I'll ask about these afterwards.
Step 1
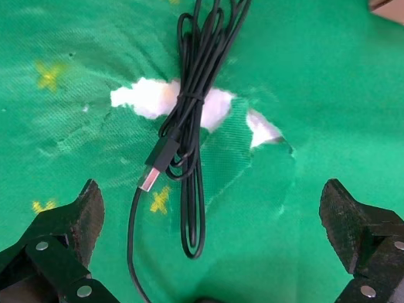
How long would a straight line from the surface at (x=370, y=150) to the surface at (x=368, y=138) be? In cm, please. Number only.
0.9
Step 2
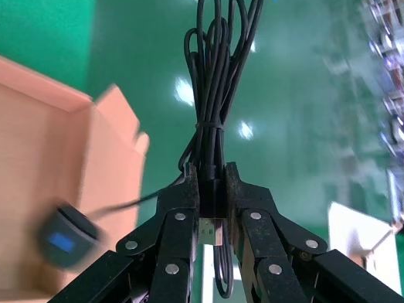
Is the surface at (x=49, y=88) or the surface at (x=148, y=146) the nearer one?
surface at (x=49, y=88)
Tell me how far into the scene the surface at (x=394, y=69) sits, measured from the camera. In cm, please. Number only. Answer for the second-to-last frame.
23.5
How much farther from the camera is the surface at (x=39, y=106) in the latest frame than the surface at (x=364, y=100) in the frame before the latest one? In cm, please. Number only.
18.2
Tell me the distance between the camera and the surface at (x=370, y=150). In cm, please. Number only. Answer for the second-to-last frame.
23.1
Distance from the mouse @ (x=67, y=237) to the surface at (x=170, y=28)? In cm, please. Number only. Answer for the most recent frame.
42.2
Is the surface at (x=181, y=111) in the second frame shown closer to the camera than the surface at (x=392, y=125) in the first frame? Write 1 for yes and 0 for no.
0
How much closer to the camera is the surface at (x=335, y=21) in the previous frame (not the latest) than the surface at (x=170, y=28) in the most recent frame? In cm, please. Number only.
40.9
